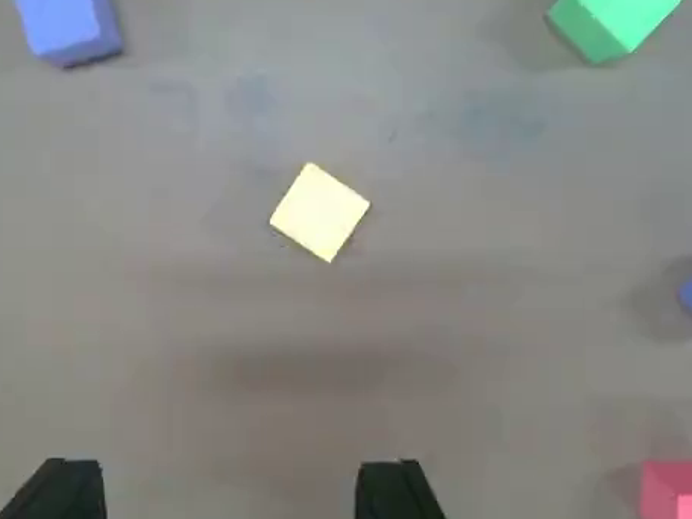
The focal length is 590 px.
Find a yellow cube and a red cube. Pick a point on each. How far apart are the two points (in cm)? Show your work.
Yellow cube: pixel (320, 213), depth ≈ 48.5 cm
Red cube: pixel (691, 504), depth ≈ 51.7 cm
Gap in the image plane ≈ 41.9 cm
Depth gap = 51.7 − 48.5 = 3.2 cm
Total distance = √(gap in the image plane² + depth gap²) = √(41.9² + 3.2²) = 42.0 cm
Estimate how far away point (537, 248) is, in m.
0.537
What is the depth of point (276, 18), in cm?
50.9
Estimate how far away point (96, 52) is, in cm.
50.1
